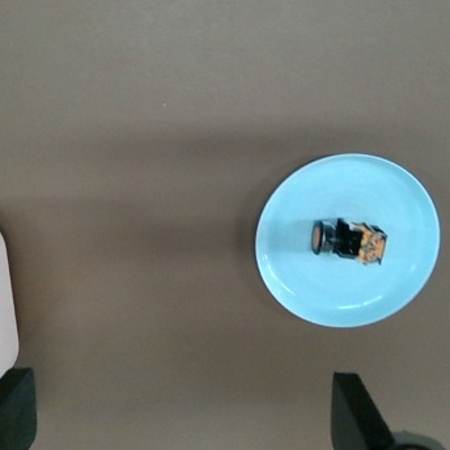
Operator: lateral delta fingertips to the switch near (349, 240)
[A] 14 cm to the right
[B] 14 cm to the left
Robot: A
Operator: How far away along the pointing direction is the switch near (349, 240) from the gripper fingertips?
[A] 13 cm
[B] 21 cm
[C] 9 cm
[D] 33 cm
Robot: D
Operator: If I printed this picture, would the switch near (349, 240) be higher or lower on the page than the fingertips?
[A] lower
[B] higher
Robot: B
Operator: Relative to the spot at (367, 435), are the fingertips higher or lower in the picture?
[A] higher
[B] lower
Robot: A
